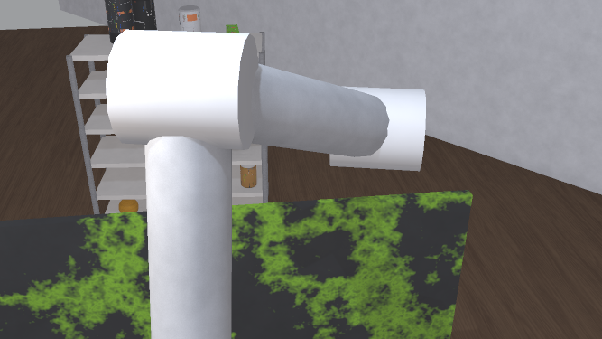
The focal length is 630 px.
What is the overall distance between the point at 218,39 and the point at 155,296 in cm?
21.6

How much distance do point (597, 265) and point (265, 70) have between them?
202.8 centimetres

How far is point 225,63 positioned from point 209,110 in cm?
3.6

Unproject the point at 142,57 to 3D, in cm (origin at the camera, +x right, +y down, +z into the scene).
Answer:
(-11.7, -8.2, 45.6)

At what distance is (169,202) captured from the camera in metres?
0.485

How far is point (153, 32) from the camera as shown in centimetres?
47.9

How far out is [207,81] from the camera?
448mm

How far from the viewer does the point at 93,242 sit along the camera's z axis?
106.8 cm

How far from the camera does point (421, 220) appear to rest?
113.7 centimetres

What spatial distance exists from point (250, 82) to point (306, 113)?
0.080m

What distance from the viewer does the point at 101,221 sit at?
1.049 metres

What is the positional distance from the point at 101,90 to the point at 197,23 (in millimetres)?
401

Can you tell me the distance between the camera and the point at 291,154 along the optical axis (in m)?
2.933

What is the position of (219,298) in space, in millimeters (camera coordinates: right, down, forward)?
(-67, 107, 519)

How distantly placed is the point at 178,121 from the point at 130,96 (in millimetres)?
39

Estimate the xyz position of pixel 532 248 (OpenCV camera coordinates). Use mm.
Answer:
(836, 284, 2295)

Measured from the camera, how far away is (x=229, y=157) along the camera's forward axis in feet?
1.646

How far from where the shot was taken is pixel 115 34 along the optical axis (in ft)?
6.998
